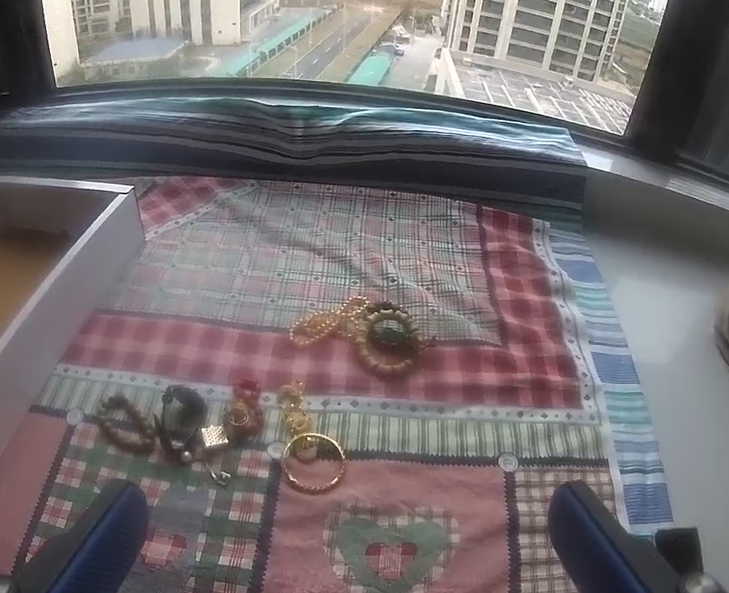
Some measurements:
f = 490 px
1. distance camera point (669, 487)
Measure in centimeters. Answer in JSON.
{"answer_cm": 48.2}
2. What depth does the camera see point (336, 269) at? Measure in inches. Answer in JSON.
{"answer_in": 27.1}
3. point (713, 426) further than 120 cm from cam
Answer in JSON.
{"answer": false}
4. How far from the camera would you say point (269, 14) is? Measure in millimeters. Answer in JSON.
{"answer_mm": 811}
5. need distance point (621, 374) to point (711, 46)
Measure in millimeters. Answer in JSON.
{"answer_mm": 696}
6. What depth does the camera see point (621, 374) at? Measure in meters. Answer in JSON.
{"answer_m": 0.601}
